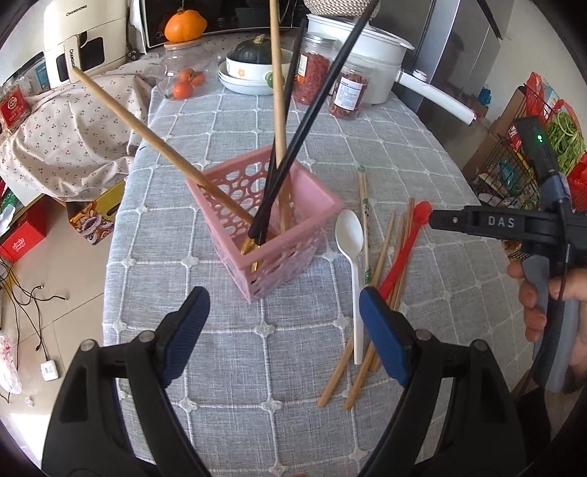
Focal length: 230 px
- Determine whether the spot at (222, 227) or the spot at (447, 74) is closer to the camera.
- the spot at (222, 227)
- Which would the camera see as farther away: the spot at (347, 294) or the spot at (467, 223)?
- the spot at (347, 294)
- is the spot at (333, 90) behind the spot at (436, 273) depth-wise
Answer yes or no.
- yes
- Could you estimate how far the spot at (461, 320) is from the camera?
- 19.4cm
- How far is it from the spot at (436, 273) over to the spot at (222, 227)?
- 25.3cm
